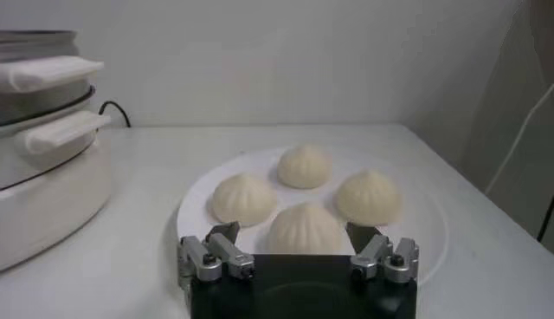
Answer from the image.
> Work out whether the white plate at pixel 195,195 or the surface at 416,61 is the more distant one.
the surface at 416,61
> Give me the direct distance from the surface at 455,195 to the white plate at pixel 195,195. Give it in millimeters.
approx. 392 mm
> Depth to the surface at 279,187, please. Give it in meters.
approx. 0.425 m
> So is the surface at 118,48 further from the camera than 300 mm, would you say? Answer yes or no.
yes
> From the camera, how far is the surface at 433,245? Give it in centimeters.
approx. 29.4 cm
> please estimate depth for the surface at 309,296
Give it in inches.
approx. 5.1 in
